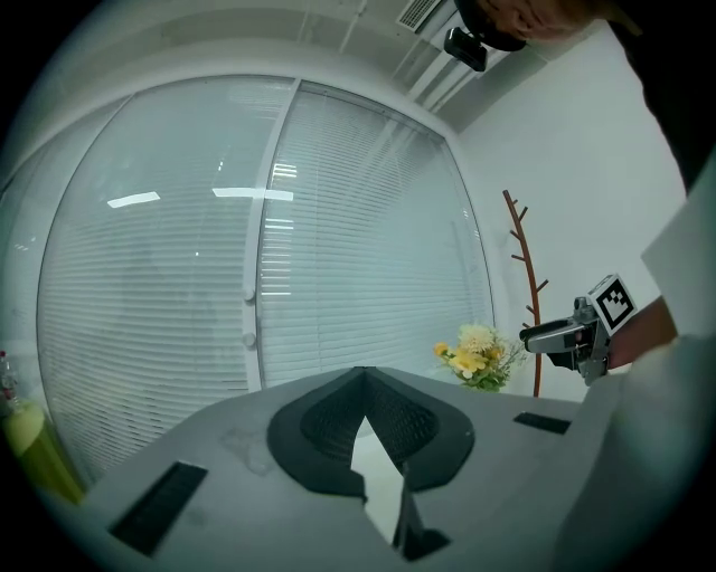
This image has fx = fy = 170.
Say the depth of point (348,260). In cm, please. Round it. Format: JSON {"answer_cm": 46}
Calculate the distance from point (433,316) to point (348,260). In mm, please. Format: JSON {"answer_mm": 358}
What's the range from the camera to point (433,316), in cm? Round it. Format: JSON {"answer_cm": 56}
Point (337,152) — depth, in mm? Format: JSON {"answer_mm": 499}
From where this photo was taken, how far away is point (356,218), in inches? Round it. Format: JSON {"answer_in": 19}
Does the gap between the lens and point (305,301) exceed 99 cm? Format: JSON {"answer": false}
